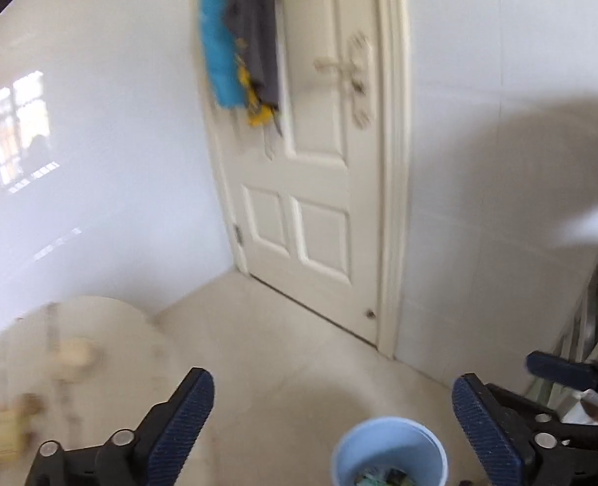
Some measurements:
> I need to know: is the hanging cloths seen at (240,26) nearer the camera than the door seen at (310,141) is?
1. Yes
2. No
1
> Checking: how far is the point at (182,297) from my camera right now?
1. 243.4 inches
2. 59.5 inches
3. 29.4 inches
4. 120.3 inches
2
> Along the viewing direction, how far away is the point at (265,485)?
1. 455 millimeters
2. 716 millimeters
2
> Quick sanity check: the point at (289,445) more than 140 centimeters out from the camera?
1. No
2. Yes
1
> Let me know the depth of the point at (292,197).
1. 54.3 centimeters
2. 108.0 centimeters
2
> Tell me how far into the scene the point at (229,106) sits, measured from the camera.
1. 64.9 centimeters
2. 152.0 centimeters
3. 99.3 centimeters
3
